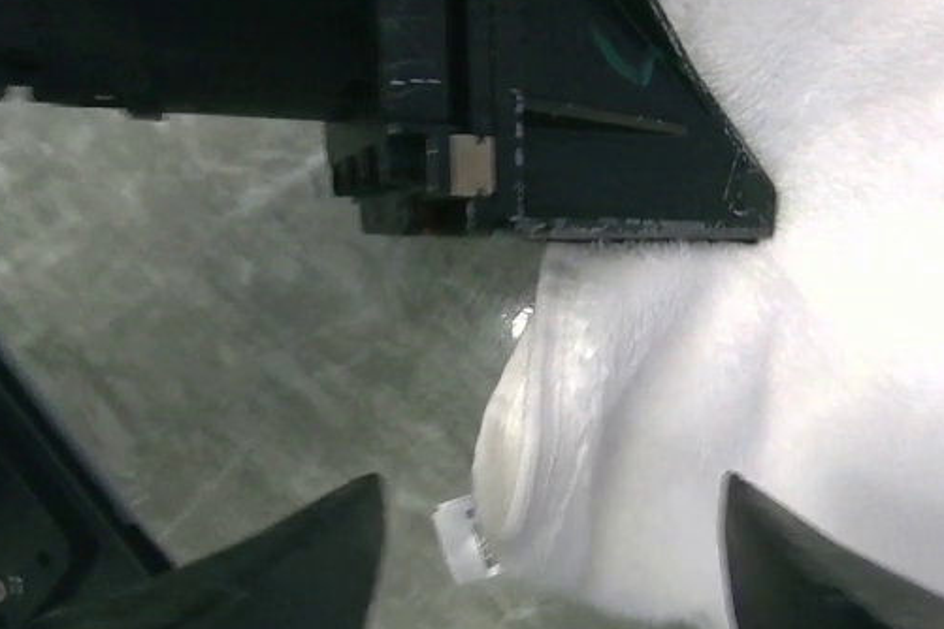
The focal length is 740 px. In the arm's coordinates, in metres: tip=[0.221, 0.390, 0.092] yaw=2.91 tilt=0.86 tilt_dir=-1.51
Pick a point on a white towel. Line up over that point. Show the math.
White towel: pixel (927, 366)
Going straight down, the gripper lands at: (626, 459)
Offset right in the picture ≈ 0.076 m
Offset up in the picture ≈ 0.026 m
Picture right, in the arm's axes = (cos(yaw), sin(yaw)) = (cos(2.91), sin(2.91)) = (-0.973, 0.230)
Picture up, in the arm's axes = (-sin(yaw), cos(yaw)) = (-0.230, -0.973)
Move = offset right × picture right + offset up × picture up = 0.076 × (-0.973, 0.230) + 0.026 × (-0.230, -0.973) = (-0.080, -0.008) m
Goal = tip + move = (0.221, 0.390) + (-0.080, -0.008) = (0.141, 0.382) m
Length of the move = √((-0.080)² + (-0.008)²) = 0.080 m
Lined up before the move (within 0.02 m)? 0.080 ≥ 0.02, so no
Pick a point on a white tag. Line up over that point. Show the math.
White tag: pixel (451, 516)
Going straight down, the gripper lands at: (626, 459)
Offset right in the picture ≈ -0.060 m
Offset up in the picture ≈ -0.021 m
Picture right, in the arm's axes = (cos(yaw), sin(yaw)) = (cos(2.91), sin(2.91)) = (-0.973, 0.230)
Picture up, in the arm's axes = (-sin(yaw), cos(yaw)) = (-0.230, -0.973)
Move = offset right × picture right + offset up × picture up = -0.060 × (-0.973, 0.230) + (-0.021) × (-0.230, -0.973) = (0.063, 0.007) m
Goal = tip + move = (0.221, 0.390) + (0.063, 0.007) = (0.284, 0.397) m
Length of the move = √(0.063² + 0.007²) = 0.063 m
Lined up before the move (within 0.02 m)? 0.063 ≥ 0.02, so no
